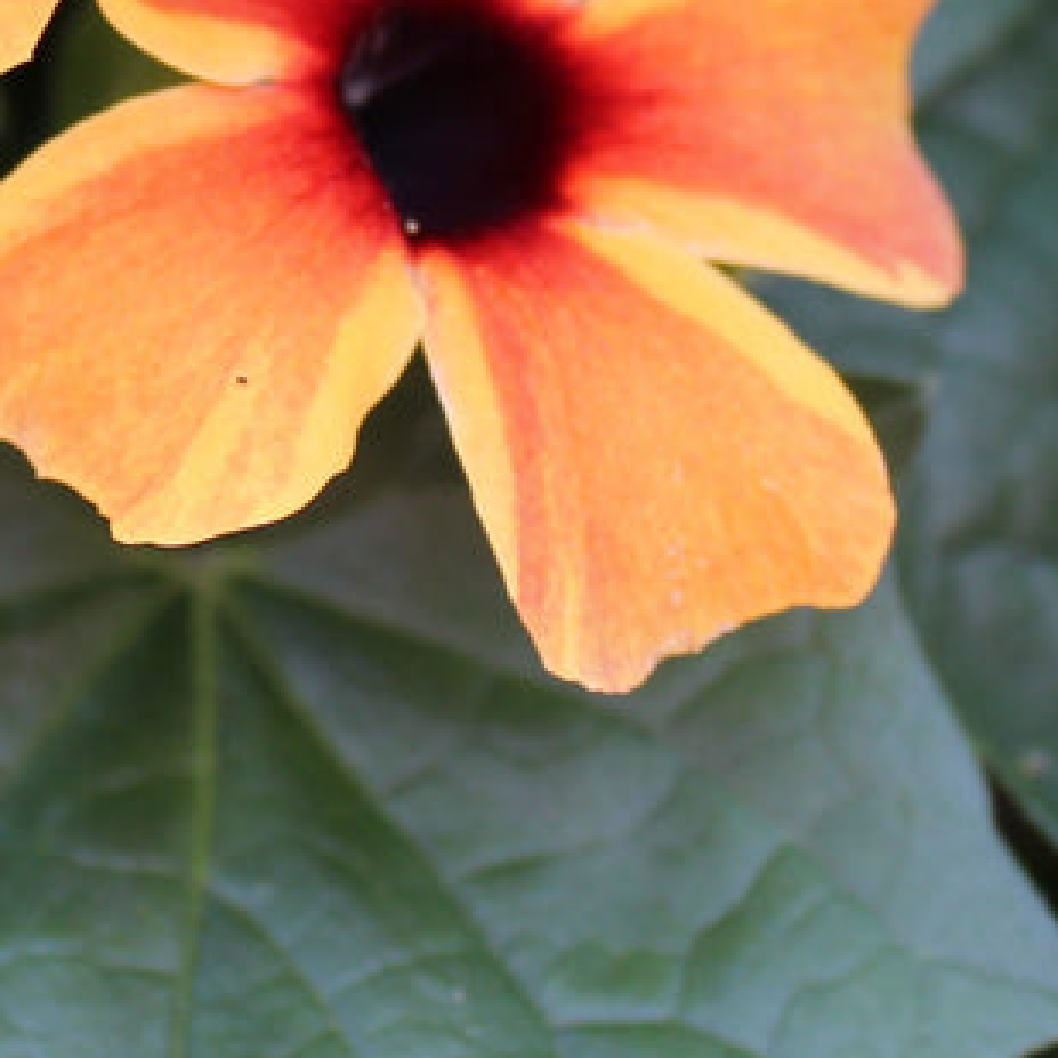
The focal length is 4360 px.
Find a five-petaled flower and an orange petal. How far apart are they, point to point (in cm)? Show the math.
Five-petaled flower: pixel (477, 200), depth ≈ 18.6 cm
Orange petal: pixel (179, 309), depth ≈ 17.3 cm
Gap in the image plane ≈ 1.3 cm
Depth gap = 18.6 − 17.3 = 1.3 cm
Distance = √(gap in the image plane² + depth gap²) = √(1.3² + 1.3²) = 1.8 cm
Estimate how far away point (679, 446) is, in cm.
17.5
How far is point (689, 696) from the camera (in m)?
0.195
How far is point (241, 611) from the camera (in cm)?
20.4
